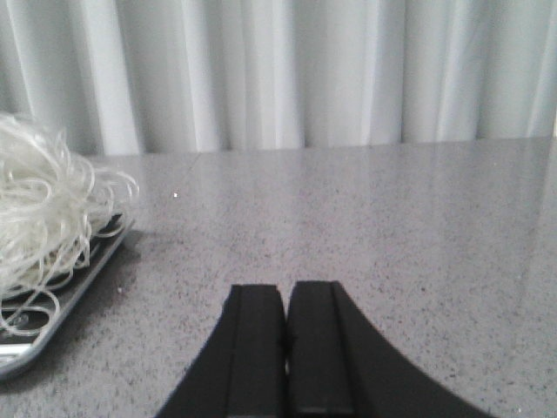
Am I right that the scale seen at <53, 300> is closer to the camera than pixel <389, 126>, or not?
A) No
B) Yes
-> B
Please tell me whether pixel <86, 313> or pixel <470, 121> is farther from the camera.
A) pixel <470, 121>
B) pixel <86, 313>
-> A
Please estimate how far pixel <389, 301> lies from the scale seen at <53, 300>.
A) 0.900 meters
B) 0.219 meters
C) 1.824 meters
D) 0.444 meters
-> B
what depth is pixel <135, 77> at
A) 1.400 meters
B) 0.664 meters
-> B
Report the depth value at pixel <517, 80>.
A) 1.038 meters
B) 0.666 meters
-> B
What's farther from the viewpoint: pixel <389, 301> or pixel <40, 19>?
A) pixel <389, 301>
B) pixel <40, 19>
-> B
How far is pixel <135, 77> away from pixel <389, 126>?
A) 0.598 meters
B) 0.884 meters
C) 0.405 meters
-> C
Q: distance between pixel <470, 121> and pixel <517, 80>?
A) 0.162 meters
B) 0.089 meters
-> B
